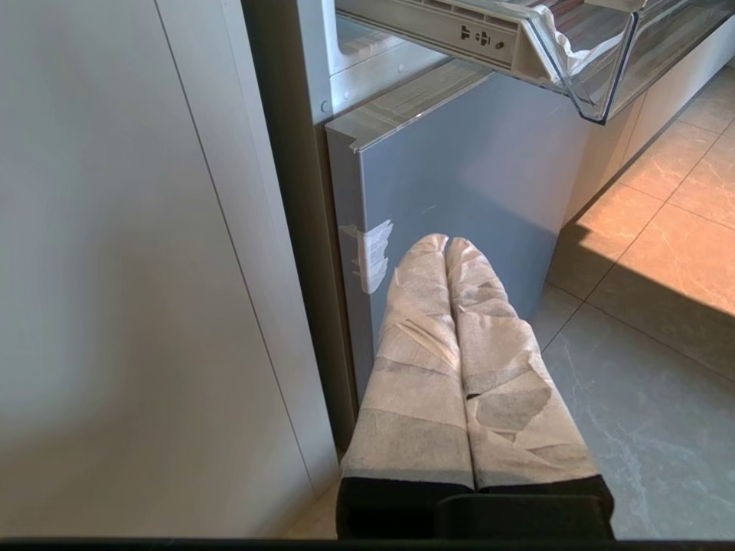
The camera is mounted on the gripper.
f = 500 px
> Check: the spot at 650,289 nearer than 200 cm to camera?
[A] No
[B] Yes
[B]
